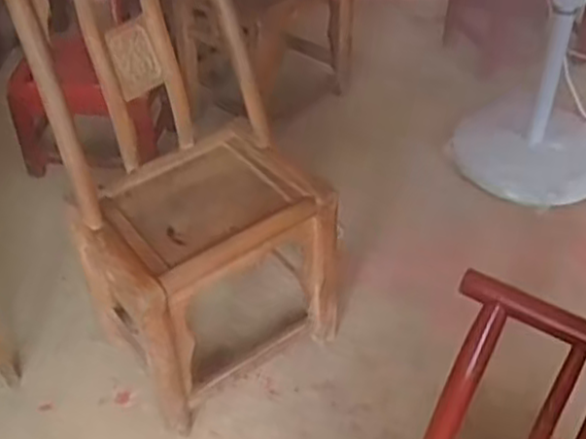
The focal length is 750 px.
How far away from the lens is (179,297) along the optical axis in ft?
4.110

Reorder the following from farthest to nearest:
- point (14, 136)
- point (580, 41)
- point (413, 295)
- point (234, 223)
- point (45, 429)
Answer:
point (580, 41) > point (14, 136) > point (413, 295) > point (45, 429) > point (234, 223)

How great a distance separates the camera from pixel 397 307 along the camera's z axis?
5.379 ft

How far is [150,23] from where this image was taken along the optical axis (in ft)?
4.095

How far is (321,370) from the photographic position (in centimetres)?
157.8

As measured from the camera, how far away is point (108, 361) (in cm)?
156.7

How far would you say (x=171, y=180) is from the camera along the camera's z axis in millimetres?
1388

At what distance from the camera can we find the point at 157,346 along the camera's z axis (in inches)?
50.16

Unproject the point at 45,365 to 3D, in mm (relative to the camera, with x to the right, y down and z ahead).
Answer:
(-518, 305, 1568)

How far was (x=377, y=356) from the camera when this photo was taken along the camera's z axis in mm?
1599

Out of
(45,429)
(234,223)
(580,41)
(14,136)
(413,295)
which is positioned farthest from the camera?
(580,41)

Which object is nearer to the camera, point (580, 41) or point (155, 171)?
point (155, 171)

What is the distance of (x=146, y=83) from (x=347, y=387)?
29.11 inches

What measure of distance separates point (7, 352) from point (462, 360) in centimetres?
96.4

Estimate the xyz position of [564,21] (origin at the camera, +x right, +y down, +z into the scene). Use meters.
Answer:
(0.682, -0.499, 1.916)

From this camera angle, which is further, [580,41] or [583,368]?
[580,41]

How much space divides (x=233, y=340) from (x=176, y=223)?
0.446 meters

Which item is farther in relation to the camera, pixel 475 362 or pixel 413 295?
pixel 413 295

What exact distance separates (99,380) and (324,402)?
463 mm

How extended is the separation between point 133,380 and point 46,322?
1.564 feet

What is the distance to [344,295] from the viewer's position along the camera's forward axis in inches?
63.73

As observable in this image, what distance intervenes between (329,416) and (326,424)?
21 mm

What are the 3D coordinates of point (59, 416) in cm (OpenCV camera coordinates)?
(-46.9, 39.5, 151.5)
